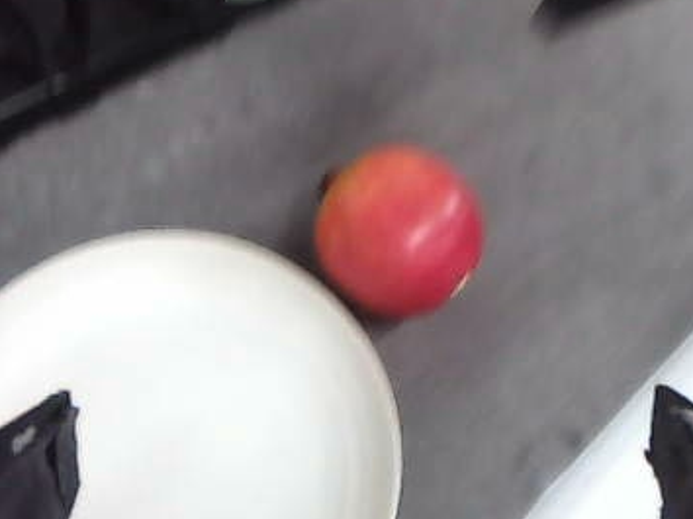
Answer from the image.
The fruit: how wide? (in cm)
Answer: 8.0 centimeters
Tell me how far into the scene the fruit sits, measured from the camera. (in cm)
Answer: 40.9 centimeters
